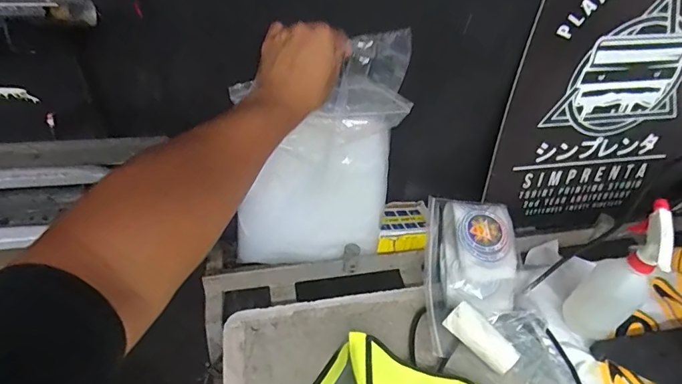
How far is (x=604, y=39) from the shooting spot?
25.44 inches

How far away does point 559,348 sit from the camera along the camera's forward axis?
652 millimetres

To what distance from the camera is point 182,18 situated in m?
0.51

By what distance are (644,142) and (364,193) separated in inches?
20.62

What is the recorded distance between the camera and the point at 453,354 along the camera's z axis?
63.6 cm

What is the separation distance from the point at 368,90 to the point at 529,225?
50.5cm

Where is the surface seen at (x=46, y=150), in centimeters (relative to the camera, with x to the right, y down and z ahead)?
(-33.8, -4.7, 51.7)

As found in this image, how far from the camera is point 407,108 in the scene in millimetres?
591

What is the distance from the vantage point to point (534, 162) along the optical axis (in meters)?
0.77

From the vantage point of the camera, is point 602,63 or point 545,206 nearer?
point 602,63

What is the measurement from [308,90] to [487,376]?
18.39 inches

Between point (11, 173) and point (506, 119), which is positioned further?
point (506, 119)

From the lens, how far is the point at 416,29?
0.66 m

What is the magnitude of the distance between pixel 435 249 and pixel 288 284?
245 millimetres

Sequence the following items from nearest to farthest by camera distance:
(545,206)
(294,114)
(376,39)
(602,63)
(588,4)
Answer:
1. (294,114)
2. (376,39)
3. (588,4)
4. (602,63)
5. (545,206)

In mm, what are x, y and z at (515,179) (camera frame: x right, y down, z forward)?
(304, -22, 787)

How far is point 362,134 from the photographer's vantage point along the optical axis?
599 millimetres

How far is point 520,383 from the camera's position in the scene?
62.1 centimetres

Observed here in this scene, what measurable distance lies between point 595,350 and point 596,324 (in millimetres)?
47

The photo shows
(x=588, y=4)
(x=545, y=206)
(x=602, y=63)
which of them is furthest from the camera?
(x=545, y=206)

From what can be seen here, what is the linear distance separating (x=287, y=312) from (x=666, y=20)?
69.1 centimetres

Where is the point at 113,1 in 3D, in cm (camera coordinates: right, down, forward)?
(-23.4, -19.7, 46.4)

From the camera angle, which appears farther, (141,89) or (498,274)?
(498,274)
